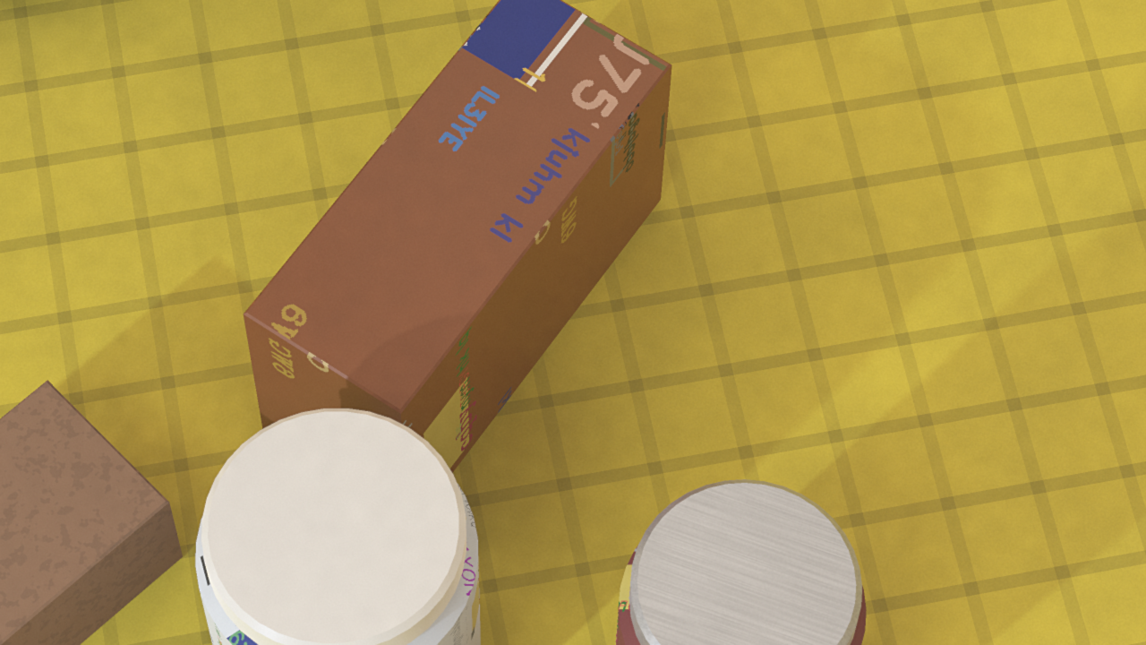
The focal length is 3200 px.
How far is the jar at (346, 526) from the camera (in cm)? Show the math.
Real span ≈ 8.2 cm
Endpoints: (200, 526), (474, 526)
Span in pixels = 474 - 200 = 274 px
Depth = focal length · real span / span in pixels = 3200 · 8.2 / 274 = 95.8 cm
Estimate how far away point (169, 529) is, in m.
1.031
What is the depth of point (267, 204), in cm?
111.6
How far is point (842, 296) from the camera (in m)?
1.104
